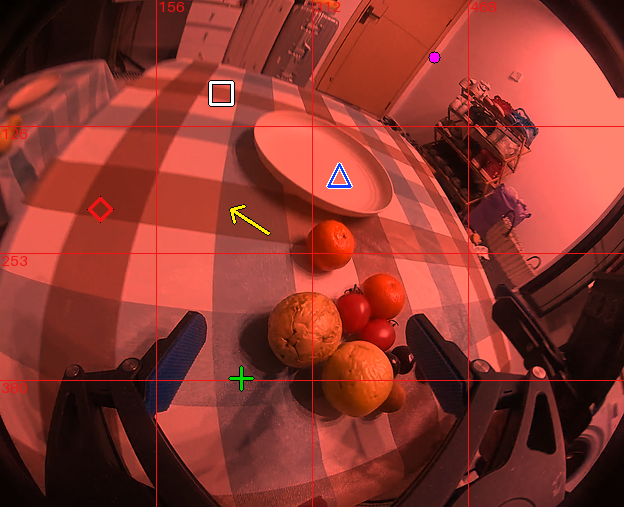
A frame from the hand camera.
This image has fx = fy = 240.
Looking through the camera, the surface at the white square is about 16.6 inches away.
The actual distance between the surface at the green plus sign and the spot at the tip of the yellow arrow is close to 7.1 inches.
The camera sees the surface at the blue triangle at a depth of 15.8 inches.
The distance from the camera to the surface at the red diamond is 7.3 inches.
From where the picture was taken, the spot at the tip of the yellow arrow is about 10.5 inches away.
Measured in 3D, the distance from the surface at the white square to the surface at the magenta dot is 143.3 inches.
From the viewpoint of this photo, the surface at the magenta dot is 90.0 inches away.
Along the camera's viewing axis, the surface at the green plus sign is 6.8 inches out.
